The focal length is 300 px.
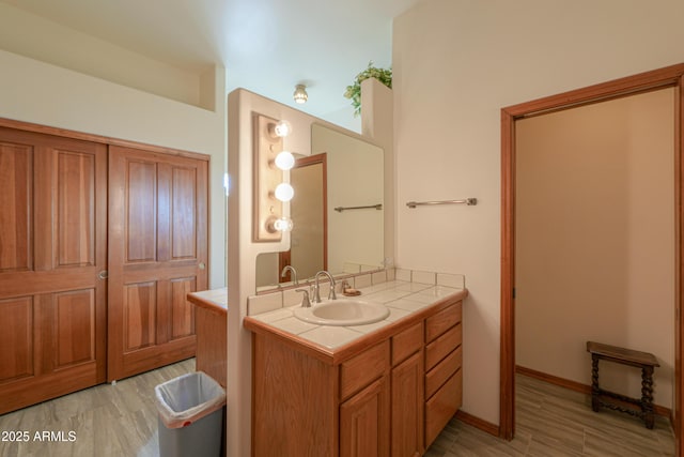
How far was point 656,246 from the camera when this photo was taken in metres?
2.09

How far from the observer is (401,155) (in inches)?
95.0

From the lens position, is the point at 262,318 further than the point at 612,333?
No

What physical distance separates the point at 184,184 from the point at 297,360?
8.11ft

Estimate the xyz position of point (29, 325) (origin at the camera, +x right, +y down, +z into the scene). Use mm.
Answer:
(-2311, 719, 2205)

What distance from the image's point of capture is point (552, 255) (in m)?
2.54

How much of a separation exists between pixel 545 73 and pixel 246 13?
7.16 feet

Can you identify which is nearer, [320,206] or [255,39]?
[320,206]

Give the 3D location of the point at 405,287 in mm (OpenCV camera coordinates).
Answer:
(460, 425, 2156)

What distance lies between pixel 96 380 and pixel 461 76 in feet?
12.3

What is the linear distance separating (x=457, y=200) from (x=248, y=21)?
221 centimetres

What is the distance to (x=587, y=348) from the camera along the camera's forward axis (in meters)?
2.28

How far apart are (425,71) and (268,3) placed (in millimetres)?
1280

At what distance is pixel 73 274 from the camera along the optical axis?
7.83ft

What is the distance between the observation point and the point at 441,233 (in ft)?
7.12

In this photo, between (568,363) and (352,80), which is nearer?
(568,363)

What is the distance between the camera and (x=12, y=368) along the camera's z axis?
2.14 m

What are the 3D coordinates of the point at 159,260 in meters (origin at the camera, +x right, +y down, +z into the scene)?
(-1.74, 0.31, 2.84)

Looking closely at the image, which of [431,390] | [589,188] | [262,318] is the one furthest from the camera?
[589,188]

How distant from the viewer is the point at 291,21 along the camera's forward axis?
7.97ft

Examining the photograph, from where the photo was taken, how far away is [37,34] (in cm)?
243

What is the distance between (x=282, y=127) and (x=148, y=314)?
7.70 ft

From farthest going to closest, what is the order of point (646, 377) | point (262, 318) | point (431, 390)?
1. point (646, 377)
2. point (431, 390)
3. point (262, 318)
